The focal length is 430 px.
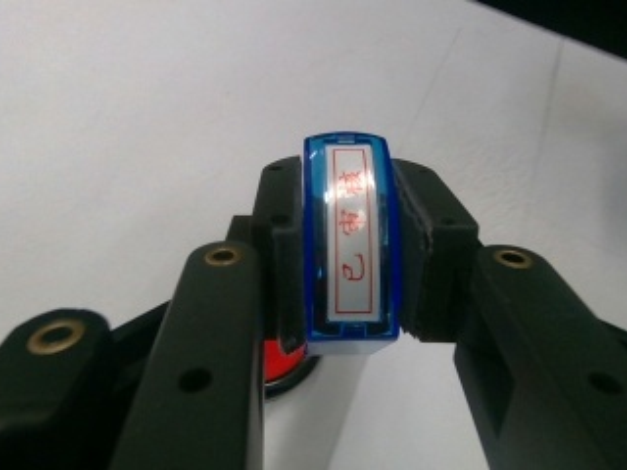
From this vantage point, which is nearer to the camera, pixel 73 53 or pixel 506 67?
pixel 73 53

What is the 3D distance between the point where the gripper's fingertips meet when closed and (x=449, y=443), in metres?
0.14

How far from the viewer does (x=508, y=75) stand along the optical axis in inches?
14.10

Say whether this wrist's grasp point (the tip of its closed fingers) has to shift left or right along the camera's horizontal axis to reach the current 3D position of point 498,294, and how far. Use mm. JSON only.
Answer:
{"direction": "right", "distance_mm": 25}

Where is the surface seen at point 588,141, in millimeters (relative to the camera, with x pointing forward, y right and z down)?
(328, 214, -72)

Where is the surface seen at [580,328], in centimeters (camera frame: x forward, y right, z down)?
(6.2, 4.0, 1.4)

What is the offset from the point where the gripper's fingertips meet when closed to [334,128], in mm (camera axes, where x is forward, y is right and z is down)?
(176, 9, -66)

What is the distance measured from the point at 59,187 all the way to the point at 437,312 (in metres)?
0.21

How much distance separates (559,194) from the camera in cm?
28.9

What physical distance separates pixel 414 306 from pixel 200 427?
57 mm

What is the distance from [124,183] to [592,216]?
0.969 ft

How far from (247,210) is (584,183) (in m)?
0.24

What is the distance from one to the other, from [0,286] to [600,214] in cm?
35.0

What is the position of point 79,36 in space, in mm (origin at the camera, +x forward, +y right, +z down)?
(287, -159, -135)

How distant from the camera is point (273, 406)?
0.18 meters

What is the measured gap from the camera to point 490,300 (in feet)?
0.24

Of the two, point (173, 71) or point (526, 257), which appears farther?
point (173, 71)

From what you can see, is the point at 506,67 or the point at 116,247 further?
the point at 506,67

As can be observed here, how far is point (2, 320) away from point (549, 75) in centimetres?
42.7

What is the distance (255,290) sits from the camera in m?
0.07

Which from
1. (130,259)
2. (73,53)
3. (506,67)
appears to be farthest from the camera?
(506,67)

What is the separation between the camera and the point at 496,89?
343 millimetres

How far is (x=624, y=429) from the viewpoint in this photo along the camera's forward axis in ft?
0.15

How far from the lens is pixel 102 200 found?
222 mm

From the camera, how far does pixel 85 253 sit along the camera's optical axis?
0.670 feet

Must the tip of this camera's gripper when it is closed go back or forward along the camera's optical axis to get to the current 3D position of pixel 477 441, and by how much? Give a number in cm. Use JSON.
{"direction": "forward", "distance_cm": 8.1}

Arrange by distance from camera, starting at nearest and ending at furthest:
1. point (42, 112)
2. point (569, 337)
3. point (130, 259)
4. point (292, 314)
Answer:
1. point (569, 337)
2. point (292, 314)
3. point (130, 259)
4. point (42, 112)
